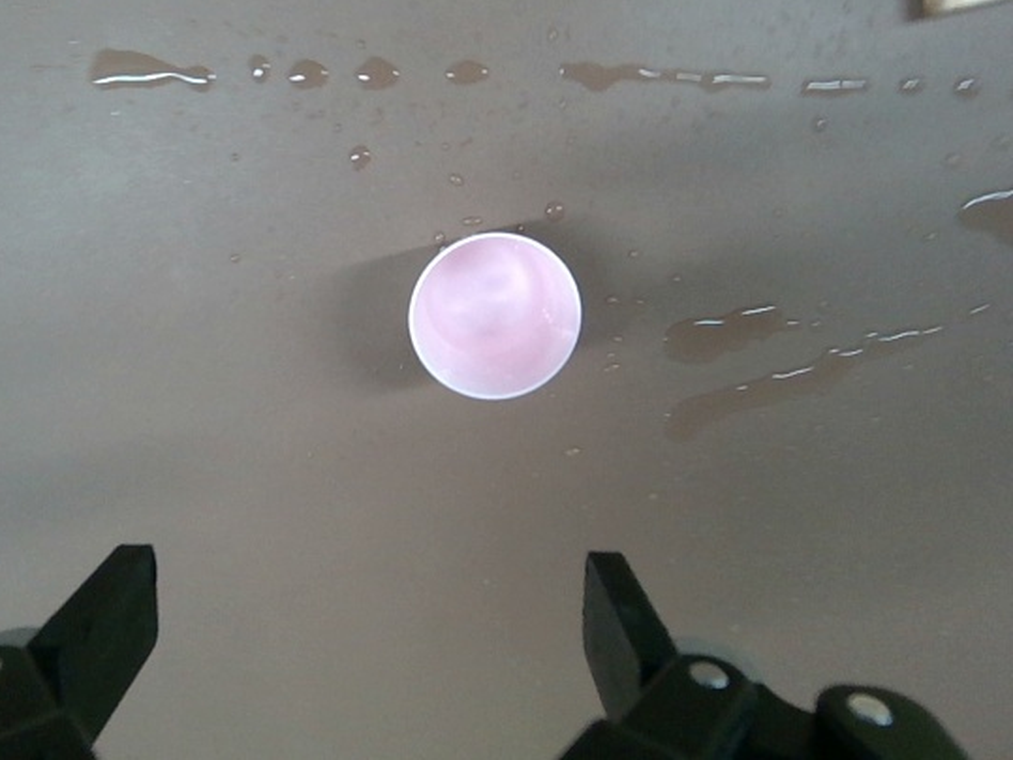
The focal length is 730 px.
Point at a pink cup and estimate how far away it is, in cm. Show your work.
Location: (497, 307)
Edges: (434, 376), (555, 255)
Apparent size = √((555 − 434)² + (376 − 255)²) = 171 px
Real size ≈ 9.0 cm
Distance = focal length × real size ÷ apparent size = 730 × 9.0 ÷ 171 = 38.4 cm
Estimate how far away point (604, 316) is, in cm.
41.1
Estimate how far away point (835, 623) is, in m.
0.455
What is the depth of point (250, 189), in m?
0.394
